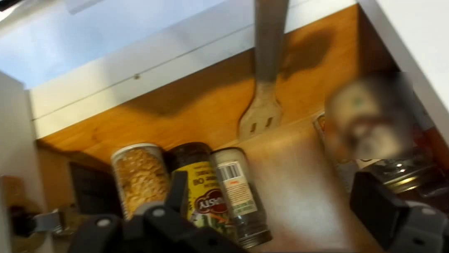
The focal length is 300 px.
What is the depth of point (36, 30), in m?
0.692
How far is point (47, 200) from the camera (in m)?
0.240
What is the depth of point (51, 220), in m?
0.219
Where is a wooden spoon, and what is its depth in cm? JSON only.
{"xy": [261, 116], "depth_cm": 35.3}
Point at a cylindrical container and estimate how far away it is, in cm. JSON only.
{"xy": [236, 179], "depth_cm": 41.1}
